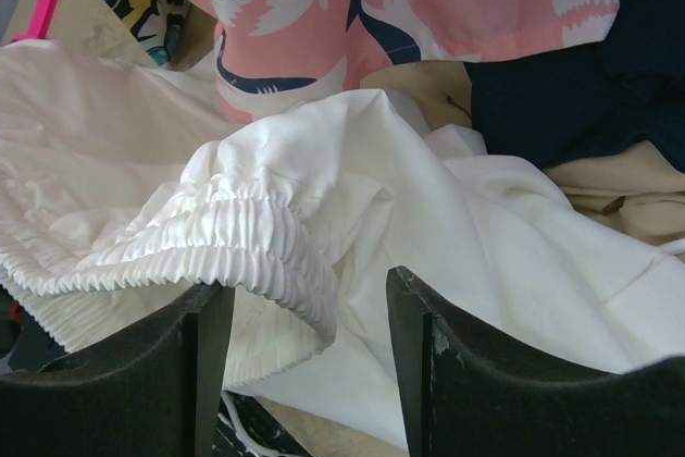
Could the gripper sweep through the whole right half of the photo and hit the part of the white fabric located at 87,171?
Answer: No
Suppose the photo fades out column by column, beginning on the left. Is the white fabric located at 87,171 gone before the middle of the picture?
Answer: Yes
